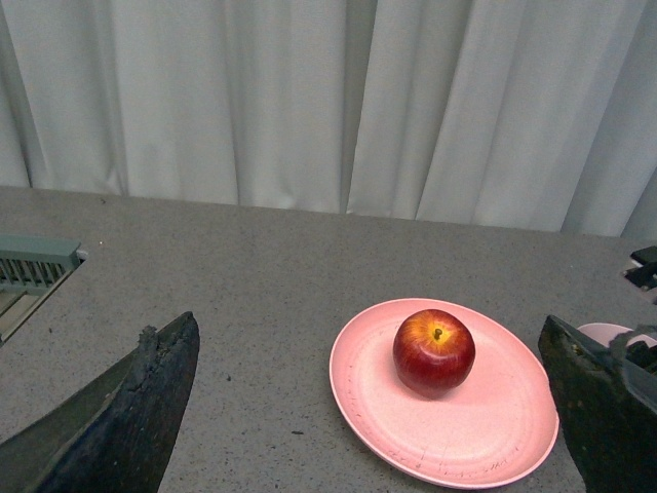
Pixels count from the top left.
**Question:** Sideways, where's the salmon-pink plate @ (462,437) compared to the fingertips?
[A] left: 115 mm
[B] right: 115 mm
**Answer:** [B]

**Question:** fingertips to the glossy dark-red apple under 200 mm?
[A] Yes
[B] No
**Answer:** [B]

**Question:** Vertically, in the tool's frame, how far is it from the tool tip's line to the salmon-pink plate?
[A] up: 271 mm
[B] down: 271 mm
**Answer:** [B]

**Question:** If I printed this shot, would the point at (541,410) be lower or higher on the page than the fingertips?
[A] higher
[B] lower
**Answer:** [B]

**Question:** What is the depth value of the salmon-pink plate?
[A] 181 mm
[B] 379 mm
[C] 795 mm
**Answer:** [B]

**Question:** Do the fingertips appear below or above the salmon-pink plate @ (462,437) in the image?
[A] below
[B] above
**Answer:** [B]

